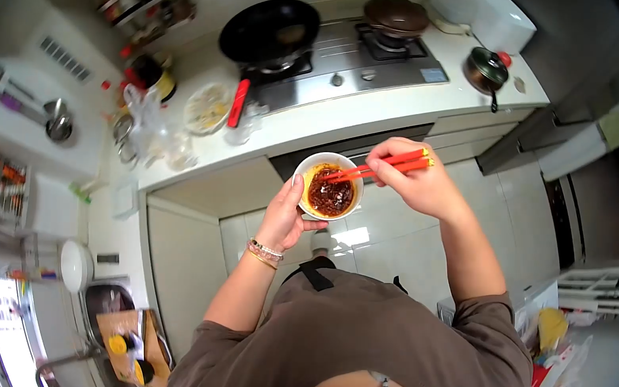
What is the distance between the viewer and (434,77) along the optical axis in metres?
0.662

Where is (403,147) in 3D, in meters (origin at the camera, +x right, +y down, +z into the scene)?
(0.109, -0.054, 0.263)

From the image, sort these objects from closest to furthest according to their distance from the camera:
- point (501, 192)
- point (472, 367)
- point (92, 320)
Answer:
1. point (472, 367)
2. point (92, 320)
3. point (501, 192)

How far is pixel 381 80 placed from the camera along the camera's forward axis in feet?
2.244

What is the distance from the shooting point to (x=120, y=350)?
1.637 feet

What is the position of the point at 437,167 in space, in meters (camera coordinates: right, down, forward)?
(0.140, -0.029, 0.241)

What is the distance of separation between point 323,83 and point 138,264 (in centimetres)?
81.7

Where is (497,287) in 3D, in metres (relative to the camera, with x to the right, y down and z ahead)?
(0.275, 0.133, 0.256)

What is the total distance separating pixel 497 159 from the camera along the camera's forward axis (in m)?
1.203

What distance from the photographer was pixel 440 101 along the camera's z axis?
2.166ft

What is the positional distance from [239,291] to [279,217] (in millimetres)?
136

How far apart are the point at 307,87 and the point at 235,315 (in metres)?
0.633

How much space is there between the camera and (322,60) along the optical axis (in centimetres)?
71.3

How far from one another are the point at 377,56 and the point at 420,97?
0.203 meters

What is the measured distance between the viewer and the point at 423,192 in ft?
0.812

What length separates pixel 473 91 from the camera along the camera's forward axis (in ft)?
2.131

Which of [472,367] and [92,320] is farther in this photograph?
[92,320]

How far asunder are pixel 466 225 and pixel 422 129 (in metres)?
0.646

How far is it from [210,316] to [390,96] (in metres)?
0.721

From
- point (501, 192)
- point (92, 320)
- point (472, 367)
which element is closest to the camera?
point (472, 367)

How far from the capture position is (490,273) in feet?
0.853

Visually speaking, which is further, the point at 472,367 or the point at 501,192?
the point at 501,192
